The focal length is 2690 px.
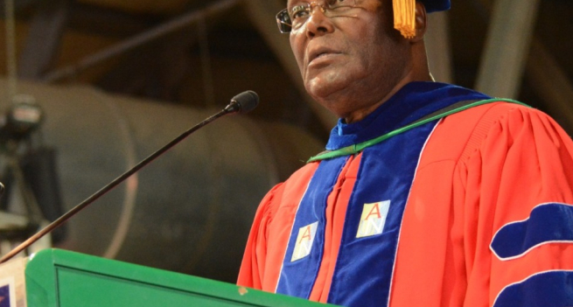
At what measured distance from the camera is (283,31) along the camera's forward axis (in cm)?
461

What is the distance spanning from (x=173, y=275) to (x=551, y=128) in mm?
1305

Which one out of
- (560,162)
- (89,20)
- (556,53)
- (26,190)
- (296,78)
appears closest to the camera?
(560,162)

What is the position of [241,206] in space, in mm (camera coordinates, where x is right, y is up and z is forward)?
(-215, -257, 12920)

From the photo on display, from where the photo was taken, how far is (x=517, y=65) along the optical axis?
1169 centimetres

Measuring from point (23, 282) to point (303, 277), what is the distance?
1.55 metres

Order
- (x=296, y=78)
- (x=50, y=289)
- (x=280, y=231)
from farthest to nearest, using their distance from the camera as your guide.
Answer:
(x=296, y=78)
(x=280, y=231)
(x=50, y=289)

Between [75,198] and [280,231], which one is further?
[75,198]

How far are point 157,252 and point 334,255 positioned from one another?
335 inches

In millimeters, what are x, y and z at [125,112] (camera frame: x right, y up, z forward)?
(-768, 196, 12811)

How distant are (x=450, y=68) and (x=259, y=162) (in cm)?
166

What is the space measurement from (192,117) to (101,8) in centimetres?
352

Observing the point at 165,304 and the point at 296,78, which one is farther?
the point at 296,78

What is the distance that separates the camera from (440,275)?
140 inches

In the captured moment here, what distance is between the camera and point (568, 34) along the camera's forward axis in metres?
21.4

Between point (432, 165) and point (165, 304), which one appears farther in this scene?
point (432, 165)

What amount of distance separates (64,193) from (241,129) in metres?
2.02

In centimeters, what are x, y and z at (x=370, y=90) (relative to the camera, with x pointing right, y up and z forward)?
(13, 10, 418)

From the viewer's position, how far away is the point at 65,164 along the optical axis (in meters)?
11.9

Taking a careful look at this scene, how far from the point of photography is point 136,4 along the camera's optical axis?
1729cm

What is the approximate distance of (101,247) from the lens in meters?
11.9

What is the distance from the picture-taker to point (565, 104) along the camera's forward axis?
15979 millimetres

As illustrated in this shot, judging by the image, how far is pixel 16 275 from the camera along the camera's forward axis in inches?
93.2
